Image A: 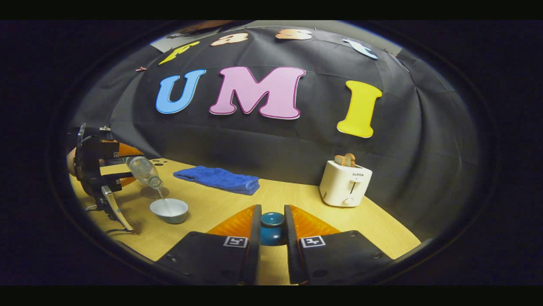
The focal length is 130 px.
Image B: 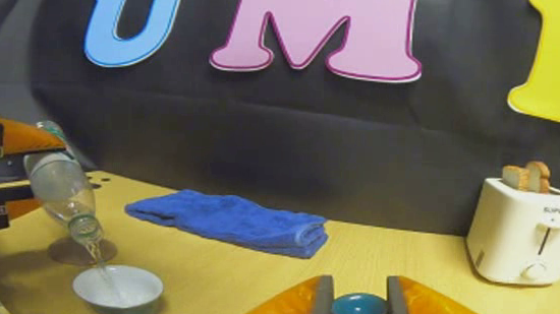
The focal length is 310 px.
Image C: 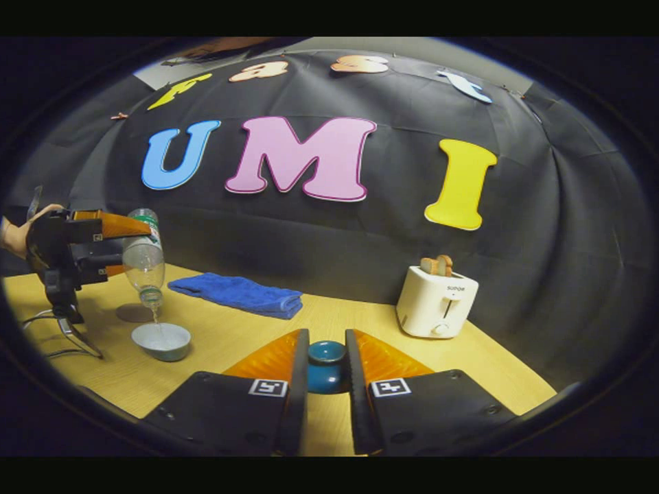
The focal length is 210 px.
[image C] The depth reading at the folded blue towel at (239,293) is 459 mm.
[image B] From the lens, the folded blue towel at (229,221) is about 494 mm away.
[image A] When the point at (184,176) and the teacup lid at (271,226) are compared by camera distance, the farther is the point at (184,176).
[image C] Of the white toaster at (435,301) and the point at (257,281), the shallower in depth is the white toaster at (435,301).
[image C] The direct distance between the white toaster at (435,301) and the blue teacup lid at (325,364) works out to 294 mm.
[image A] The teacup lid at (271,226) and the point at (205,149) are 542 mm apart.
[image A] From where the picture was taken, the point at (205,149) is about 543 mm away.
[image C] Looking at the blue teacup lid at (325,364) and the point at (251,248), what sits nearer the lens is the blue teacup lid at (325,364).
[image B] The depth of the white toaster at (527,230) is 258 mm.
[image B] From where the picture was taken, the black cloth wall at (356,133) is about 494 mm away.
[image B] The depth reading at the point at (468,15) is 384 mm.
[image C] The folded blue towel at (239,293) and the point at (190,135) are 622 mm apart.
